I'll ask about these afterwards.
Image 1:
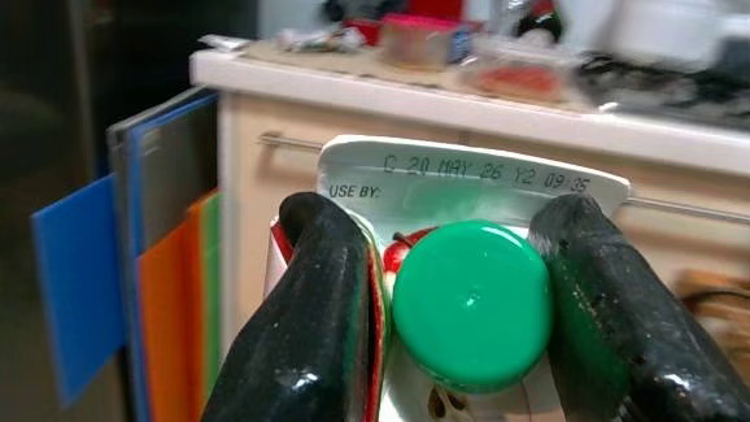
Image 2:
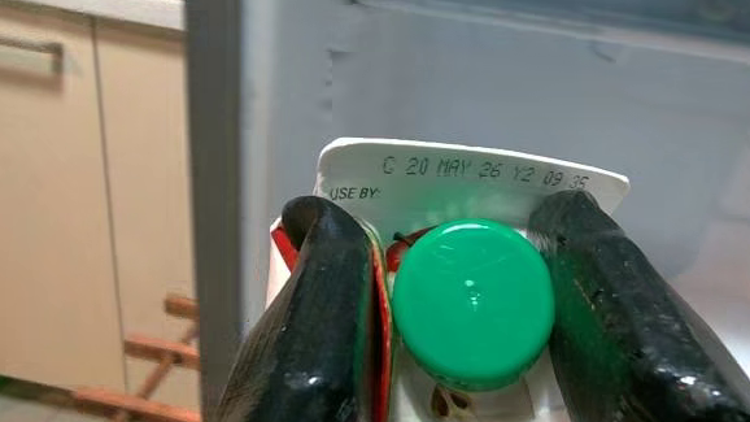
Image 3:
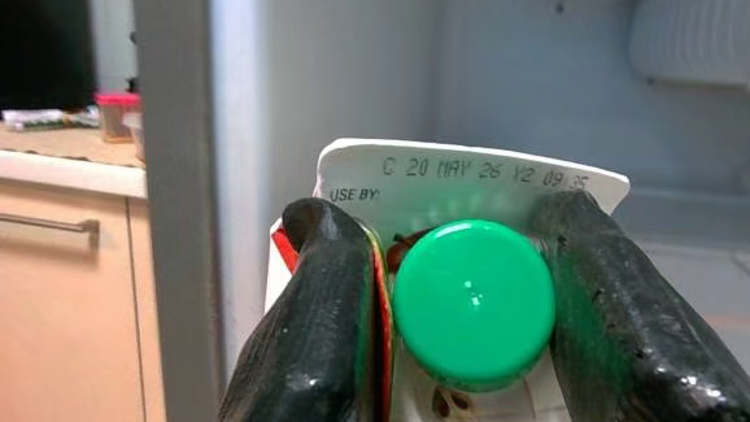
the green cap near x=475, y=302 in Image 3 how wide 2.6 centimetres
